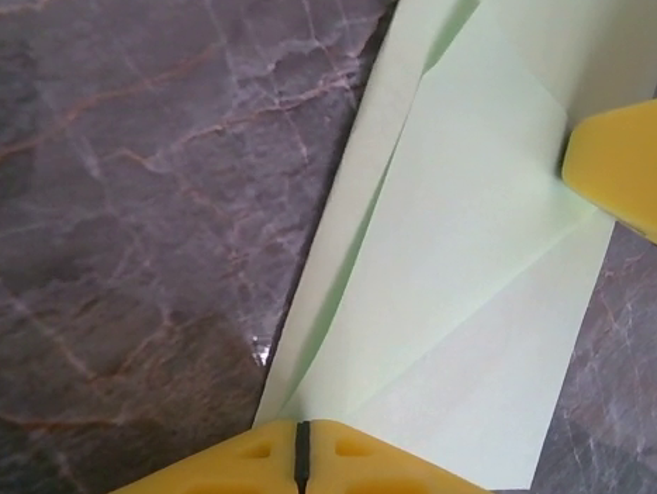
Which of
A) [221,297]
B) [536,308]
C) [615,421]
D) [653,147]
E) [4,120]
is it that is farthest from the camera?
[615,421]

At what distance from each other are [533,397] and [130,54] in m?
0.122

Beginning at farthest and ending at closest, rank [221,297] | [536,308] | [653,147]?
1. [536,308]
2. [653,147]
3. [221,297]

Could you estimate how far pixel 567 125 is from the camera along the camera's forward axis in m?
0.128

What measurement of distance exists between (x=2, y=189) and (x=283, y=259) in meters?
0.041

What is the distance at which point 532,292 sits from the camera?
13.1cm

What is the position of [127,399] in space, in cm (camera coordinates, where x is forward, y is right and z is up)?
(7.5, -2.8, -2.1)

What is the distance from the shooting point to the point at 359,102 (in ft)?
0.296

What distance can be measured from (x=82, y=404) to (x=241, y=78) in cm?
4.9

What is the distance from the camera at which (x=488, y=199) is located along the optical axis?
0.377ft

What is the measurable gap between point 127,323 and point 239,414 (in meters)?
0.025

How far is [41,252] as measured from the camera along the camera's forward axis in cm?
6.4

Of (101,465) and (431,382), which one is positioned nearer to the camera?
(101,465)

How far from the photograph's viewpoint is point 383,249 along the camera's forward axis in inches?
3.89

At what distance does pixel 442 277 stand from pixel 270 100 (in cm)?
5.1

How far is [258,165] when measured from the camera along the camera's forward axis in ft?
0.265

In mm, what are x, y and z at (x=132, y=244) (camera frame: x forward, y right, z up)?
(71, -26, 0)

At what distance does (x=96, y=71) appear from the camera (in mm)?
65

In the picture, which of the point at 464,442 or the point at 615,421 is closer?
the point at 464,442

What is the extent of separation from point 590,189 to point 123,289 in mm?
98

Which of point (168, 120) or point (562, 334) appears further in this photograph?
point (562, 334)

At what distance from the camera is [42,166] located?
0.063 m

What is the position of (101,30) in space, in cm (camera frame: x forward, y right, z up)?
(6.4, -2.7, 2.6)
